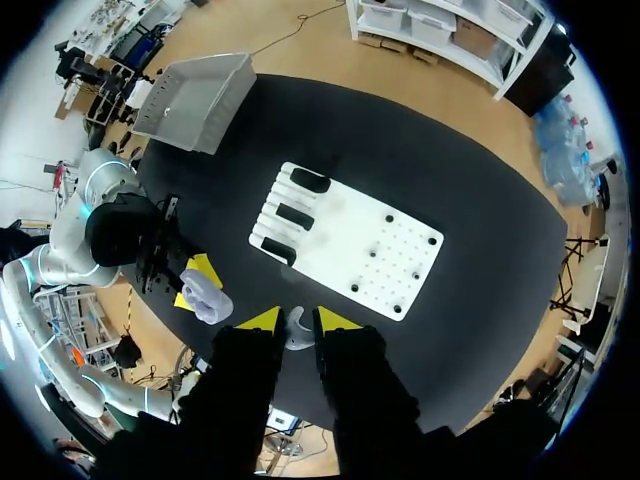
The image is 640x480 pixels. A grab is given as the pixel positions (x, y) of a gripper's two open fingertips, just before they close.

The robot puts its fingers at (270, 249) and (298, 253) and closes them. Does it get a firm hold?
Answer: No

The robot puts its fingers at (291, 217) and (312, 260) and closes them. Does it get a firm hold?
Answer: No

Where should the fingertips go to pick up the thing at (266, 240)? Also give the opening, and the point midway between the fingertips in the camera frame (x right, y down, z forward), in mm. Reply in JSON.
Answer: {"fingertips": [[278, 262], [288, 238]], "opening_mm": 42, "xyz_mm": [-38, 28, 341]}

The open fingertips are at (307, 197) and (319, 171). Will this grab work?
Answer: Yes

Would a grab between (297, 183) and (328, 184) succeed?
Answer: No

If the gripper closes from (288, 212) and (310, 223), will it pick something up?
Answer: No

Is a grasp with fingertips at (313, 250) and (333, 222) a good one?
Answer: No

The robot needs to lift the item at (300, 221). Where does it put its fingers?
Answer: [[293, 229], [305, 206]]

